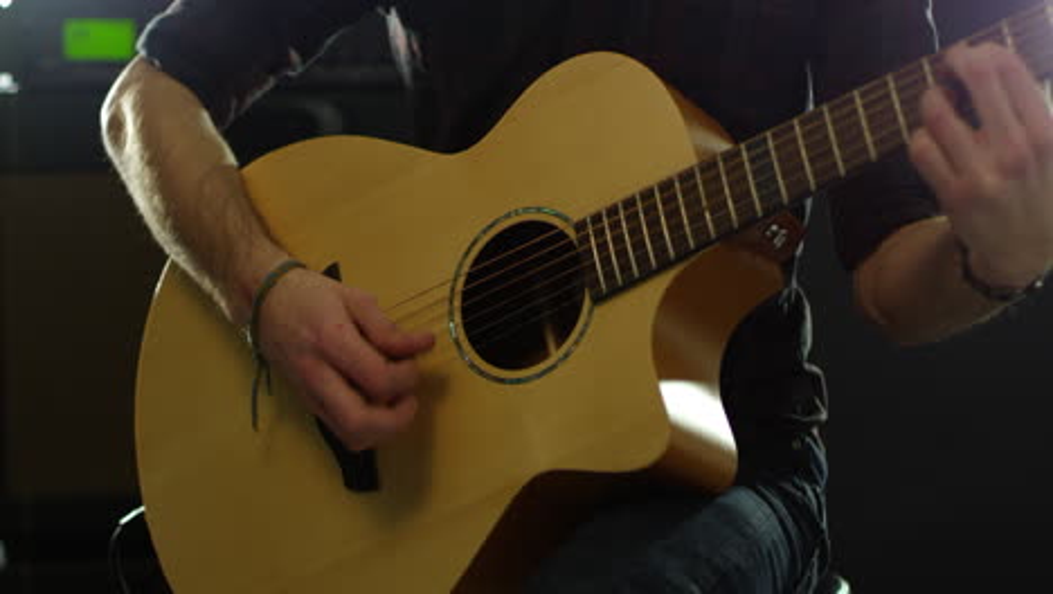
Say the depth of the green indicator light. Tell me briefly. -> 1.79 m.
does the spot at pixel (84, 165) sit closer to the lens than the guitar soundhole does
True or false? -> False.
Depth to the spot at pixel (86, 23), please. Tell me briefly. -> About 1.78 m from the camera.
how far is the spot at pixel (84, 165) from the guitar soundhole at (523, 295) in real life
Tell me briefly. -> roughly 0.91 m
the camera and the spot at pixel (1029, 496) more than 0.81 m apart? True or false? -> True.
The green indicator light at (100, 39) and the spot at pixel (1029, 496): distance? Tell me briefly. -> Straight line: 1.14 m.
What's the range from the camera to the spot at pixel (878, 491)? Tell me briefly. -> 1.78 m.
